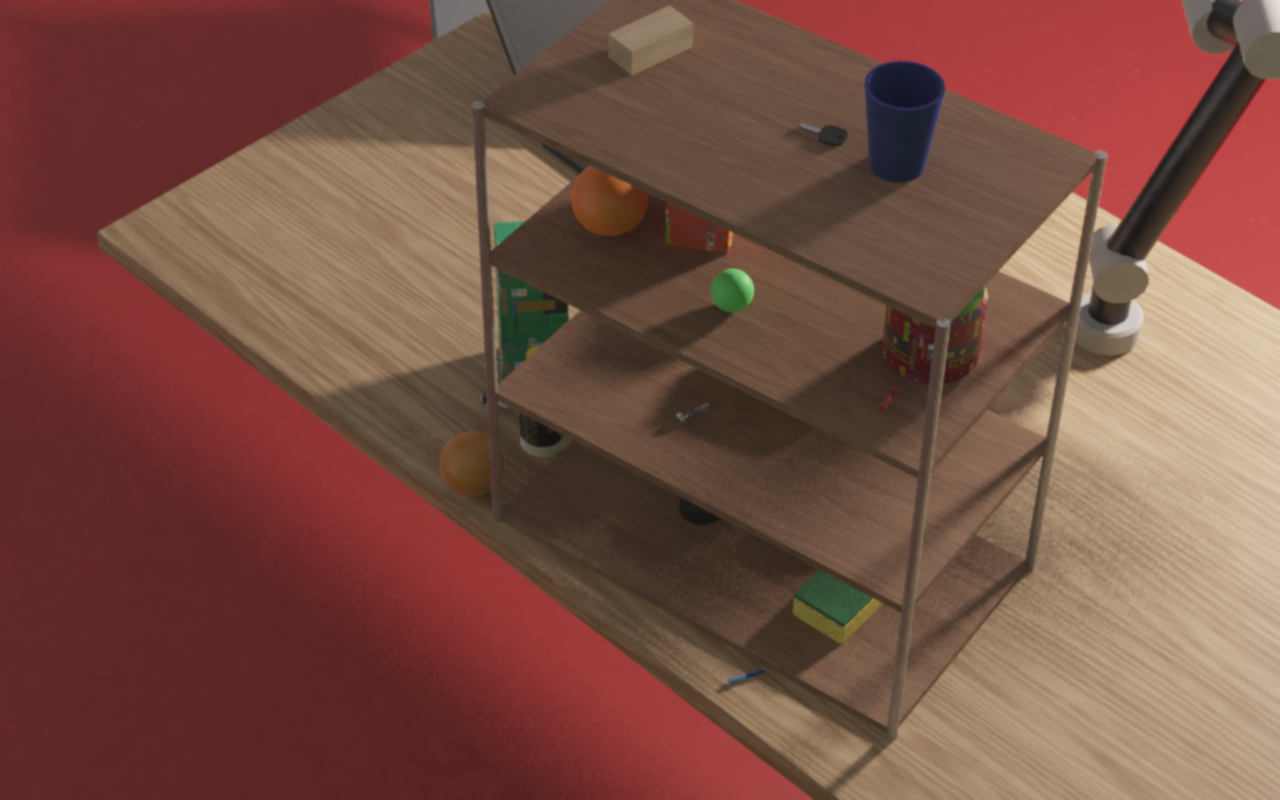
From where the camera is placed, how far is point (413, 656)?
3.410 meters

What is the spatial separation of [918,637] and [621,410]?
37.9 cm

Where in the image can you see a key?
(828,134)

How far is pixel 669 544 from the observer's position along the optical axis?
103.16 inches

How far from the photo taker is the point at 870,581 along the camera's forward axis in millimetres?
2345

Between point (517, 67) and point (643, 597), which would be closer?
point (643, 597)

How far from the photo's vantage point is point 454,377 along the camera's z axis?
110.65 inches

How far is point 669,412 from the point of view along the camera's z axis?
2503 millimetres

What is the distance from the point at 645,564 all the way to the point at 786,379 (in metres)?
0.395

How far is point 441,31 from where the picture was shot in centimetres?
365.3

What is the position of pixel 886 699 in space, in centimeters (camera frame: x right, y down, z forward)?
(24.3, 29.6, 247.6)

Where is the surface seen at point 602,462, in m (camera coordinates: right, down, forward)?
(-0.040, 0.067, 2.704)

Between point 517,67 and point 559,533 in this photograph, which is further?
point 517,67

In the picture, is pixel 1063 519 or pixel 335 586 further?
pixel 335 586

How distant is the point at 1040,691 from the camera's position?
2.497m

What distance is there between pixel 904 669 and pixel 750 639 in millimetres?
207

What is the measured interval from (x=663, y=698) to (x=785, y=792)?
22.0 centimetres

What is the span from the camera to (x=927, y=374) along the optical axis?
2258mm

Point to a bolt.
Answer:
(689,414)
